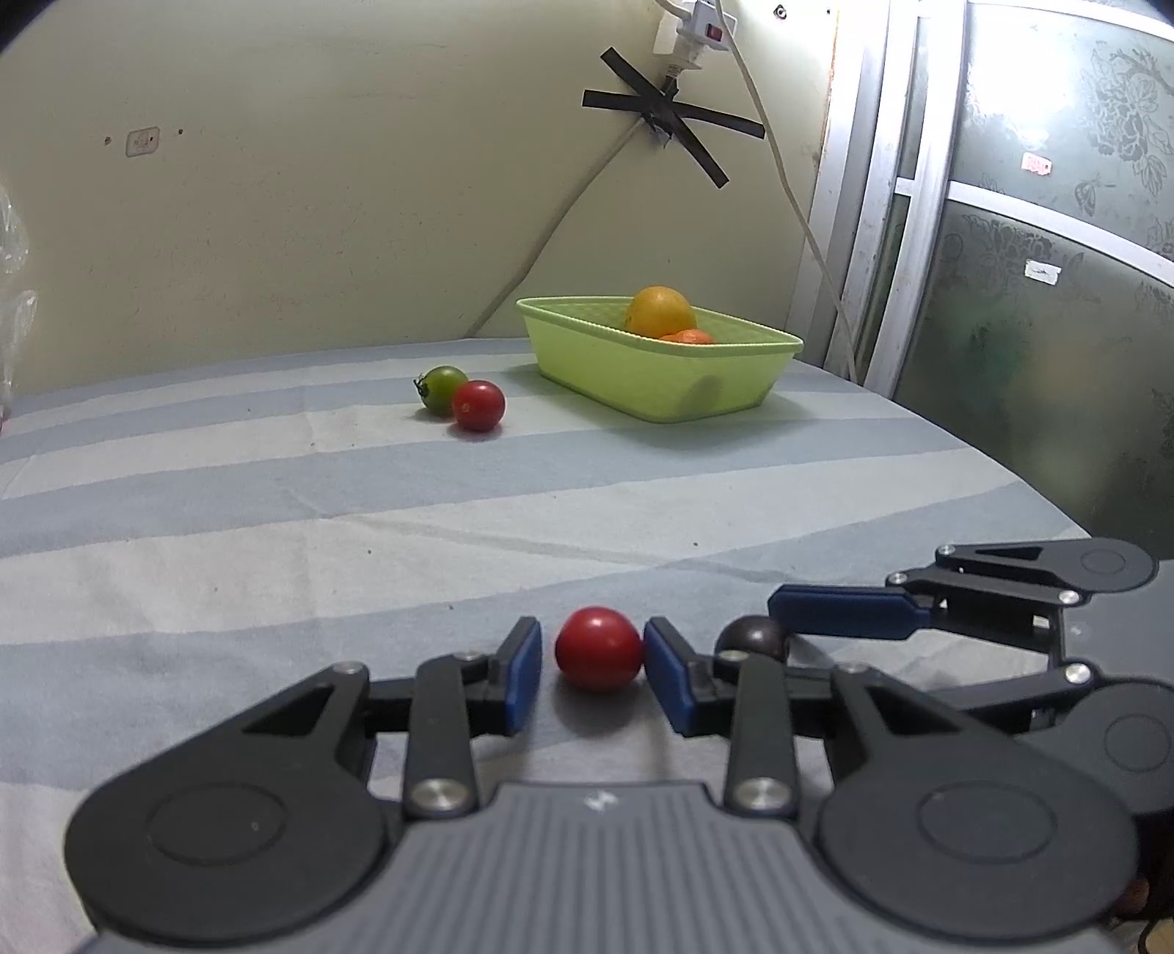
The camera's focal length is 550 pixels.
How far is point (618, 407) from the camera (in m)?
0.34
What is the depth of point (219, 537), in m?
0.18
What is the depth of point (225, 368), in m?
0.37
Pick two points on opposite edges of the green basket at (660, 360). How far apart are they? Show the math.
Actual span ≈ 17.7 cm
Edge pixels: (530, 342), (775, 380)
Apparent span = √((775 - 530)² + (380 - 342)²) = 248 px
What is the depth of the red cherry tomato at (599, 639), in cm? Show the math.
Actual span ≈ 2.5 cm
Edge pixels: (599, 606), (599, 693)
Apparent span = 693 - 606 = 87 px
Depth = focal length · actual span / apparent span = 550 · 2.5 / 87 = 15.8 cm
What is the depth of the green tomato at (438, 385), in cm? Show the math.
Actual span ≈ 2.8 cm
Edge pixels: (427, 409), (448, 365)
Apparent span = √((448 - 427)² + (409 - 365)²) = 49 px
Depth = focal length · actual span / apparent span = 550 · 2.8 / 49 = 31.4 cm
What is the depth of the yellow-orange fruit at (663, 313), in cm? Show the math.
Actual span ≈ 5.6 cm
Edge pixels: (628, 306), (696, 320)
Apparent span = √((696 - 628)² + (320 - 306)²) = 69 px
Depth = focal length · actual span / apparent span = 550 · 5.6 / 69 = 44.6 cm
